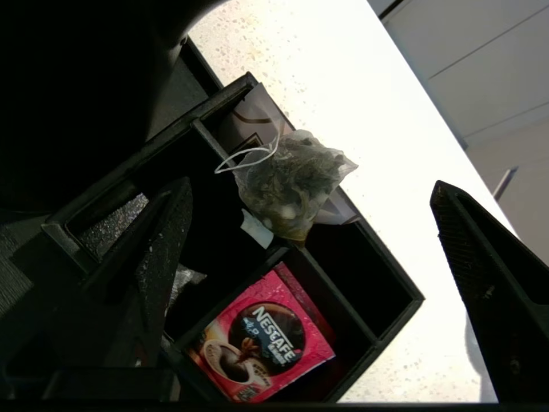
- Estimate depth: the red packet seen at 265,348. Roughly is fine.
- about 22 centimeters
- Range to the spot at pixel 514,22? Roughly is fine.
- about 147 centimeters
- What distance separates the spot at pixel 522,133 from the red packet seen at 265,348? Roughly is fine.
- about 168 centimeters
